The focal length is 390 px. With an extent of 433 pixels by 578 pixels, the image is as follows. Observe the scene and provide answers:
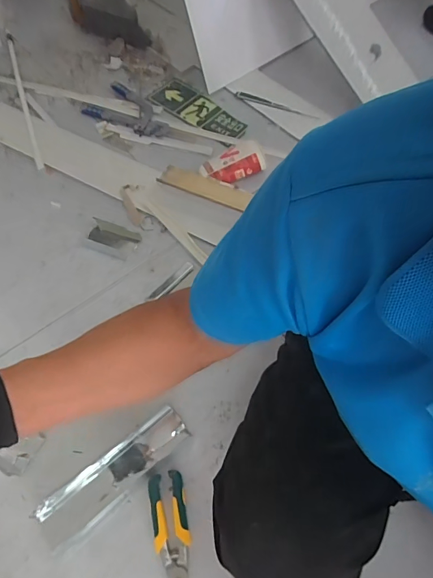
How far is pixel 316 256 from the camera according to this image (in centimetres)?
21.3

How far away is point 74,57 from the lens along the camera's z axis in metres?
1.286

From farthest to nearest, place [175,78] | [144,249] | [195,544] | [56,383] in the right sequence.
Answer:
[175,78] → [144,249] → [195,544] → [56,383]

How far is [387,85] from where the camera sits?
3.202 feet

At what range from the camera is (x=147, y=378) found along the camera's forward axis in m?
0.376

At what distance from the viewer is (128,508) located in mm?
665

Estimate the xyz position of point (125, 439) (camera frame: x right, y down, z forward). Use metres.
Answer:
(-0.167, 0.276, 0.721)

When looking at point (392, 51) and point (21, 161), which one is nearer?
point (392, 51)

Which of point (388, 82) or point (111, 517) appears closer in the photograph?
point (111, 517)

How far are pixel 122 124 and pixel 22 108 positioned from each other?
0.311 meters

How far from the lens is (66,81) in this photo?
1.192m

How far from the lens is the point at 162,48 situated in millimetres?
1207

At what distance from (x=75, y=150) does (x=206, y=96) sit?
1.308 feet

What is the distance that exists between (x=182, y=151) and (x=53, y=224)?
1.265ft

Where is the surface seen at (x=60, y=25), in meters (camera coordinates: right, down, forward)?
(-0.547, -0.926, 1.377)

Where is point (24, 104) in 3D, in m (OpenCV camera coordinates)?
(-0.566, -0.542, 1.152)

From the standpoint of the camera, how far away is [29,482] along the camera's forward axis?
0.713 meters

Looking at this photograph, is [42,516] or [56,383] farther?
[42,516]

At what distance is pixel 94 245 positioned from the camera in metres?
0.928

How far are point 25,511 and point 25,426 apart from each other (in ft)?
1.526

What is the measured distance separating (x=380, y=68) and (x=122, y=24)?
0.757 meters

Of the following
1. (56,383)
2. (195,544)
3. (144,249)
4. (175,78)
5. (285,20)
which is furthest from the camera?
(175,78)

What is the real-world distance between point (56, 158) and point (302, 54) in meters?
0.758
